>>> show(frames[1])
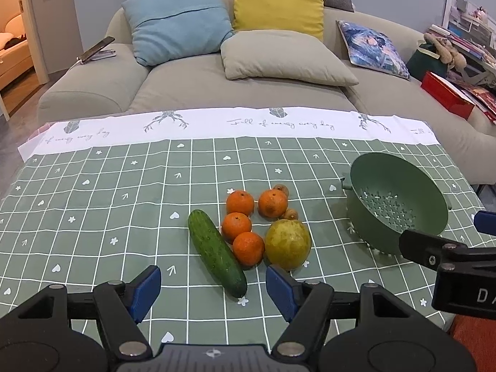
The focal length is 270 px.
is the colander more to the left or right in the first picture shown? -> Right.
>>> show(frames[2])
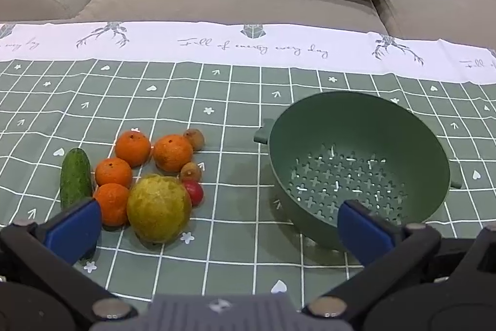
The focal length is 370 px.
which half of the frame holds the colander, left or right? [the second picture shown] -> Right.
